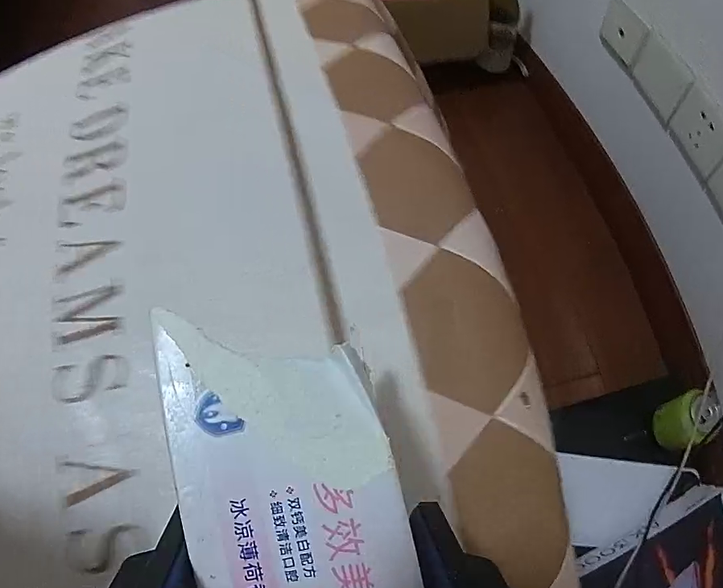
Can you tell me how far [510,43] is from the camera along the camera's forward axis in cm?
75.5

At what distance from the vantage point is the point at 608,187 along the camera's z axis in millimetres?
666

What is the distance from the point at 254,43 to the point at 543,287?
1.745ft

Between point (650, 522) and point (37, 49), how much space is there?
1579mm

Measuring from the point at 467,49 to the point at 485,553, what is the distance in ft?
2.646

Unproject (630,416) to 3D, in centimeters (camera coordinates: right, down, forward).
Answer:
(34.5, 13.8, 55.3)

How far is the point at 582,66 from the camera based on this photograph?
640mm

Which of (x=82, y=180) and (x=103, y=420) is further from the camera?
(x=82, y=180)

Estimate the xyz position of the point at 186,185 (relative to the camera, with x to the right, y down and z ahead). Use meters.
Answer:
(-0.067, -0.044, 0.183)

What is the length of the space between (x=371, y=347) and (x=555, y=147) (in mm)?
735

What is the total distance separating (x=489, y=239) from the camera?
0.175 meters

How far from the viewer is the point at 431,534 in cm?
8.9

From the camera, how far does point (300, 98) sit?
7.95 inches

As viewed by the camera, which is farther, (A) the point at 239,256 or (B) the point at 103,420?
(A) the point at 239,256

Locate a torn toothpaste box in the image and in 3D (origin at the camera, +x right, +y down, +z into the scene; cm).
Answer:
(311,563), at (-0.8, 4.8, 8.0)

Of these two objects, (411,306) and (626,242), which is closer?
(411,306)

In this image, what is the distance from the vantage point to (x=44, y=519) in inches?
5.04

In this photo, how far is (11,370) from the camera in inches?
5.99
